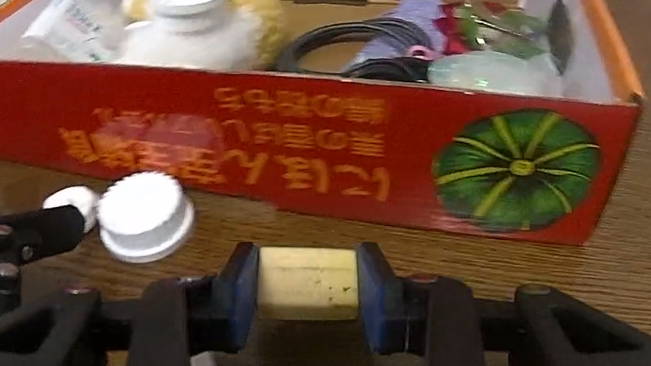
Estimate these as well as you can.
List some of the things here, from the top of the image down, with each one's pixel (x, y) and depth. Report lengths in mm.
1. black coiled cable: [408, 35]; 315 mm
2. white plastic cap: [86, 201]; 223 mm
3. white plastic cap: [143, 217]; 203 mm

